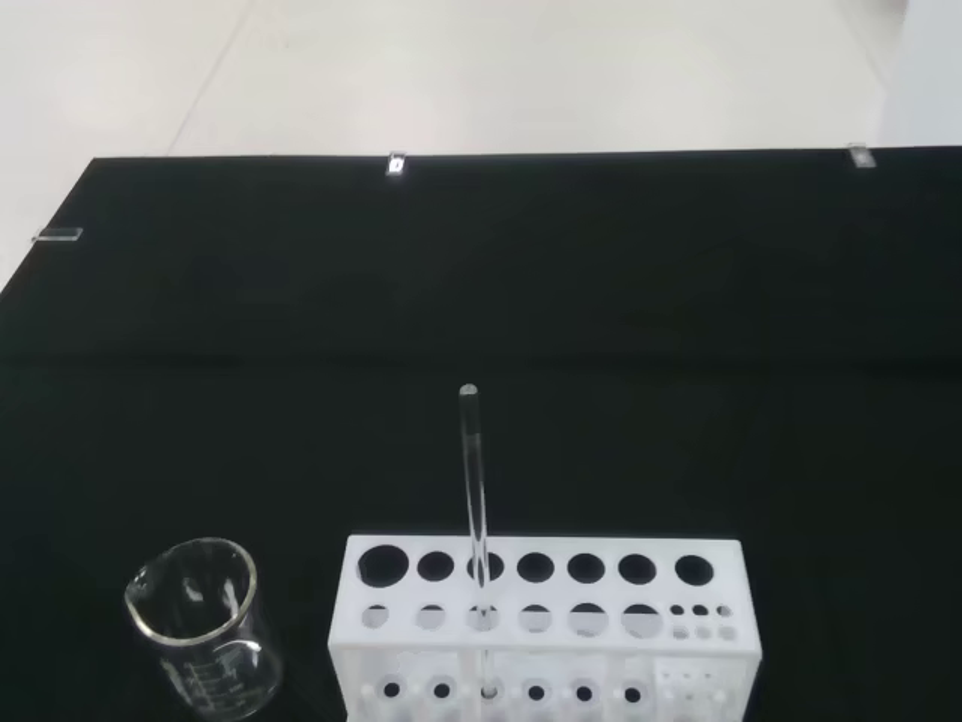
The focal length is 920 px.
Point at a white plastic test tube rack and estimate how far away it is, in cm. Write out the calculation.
Pixel: (626, 630)
Edges: (331, 628), (756, 628)
Size in the image = 756 − 331 = 425 px
Actual size ≈ 22.5 cm
Depth = focal length × actual size ÷ size in the image = 920 × 22.5 ÷ 425 = 48.7 cm
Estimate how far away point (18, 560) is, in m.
0.641
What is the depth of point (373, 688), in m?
0.553
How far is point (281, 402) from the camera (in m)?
0.746
